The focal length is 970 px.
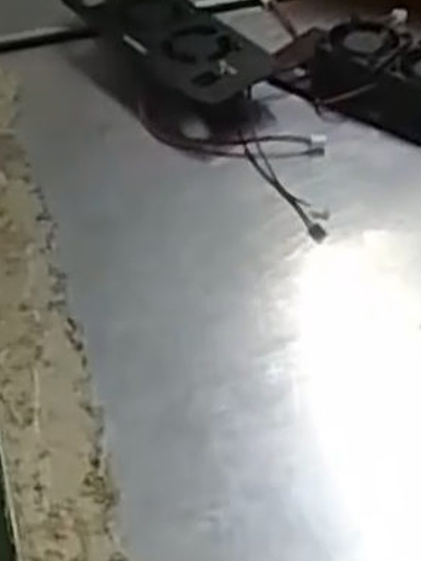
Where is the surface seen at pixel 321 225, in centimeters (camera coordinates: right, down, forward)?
(5.0, -2.5, 44.1)

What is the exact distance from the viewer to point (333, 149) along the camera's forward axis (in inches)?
19.03

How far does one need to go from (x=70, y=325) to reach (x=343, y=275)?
117mm

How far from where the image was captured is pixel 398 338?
390 millimetres

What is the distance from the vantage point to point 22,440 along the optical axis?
36.5cm

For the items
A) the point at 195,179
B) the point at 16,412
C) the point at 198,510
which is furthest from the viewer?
the point at 195,179

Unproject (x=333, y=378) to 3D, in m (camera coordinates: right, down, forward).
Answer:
(0.048, 0.038, 0.380)

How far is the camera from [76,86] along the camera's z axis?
53.3 cm

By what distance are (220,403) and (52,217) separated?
13.0 cm

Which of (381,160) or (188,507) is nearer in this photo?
(188,507)

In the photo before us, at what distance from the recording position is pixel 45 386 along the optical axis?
38.2 cm

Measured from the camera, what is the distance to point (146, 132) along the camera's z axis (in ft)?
1.601

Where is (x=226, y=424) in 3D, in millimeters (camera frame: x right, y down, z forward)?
(6, 54, 365)

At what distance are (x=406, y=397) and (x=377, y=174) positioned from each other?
141mm

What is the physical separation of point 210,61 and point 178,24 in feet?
0.139

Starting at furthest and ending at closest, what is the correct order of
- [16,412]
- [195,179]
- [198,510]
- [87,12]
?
[87,12] → [195,179] → [16,412] → [198,510]

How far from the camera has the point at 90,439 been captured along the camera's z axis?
0.362 m

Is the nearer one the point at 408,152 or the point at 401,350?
the point at 401,350

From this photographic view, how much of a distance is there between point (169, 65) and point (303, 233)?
0.412 feet

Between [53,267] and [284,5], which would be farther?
[284,5]

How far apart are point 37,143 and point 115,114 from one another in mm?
44

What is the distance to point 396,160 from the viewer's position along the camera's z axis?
0.477 metres

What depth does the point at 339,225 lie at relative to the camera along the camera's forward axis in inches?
17.46
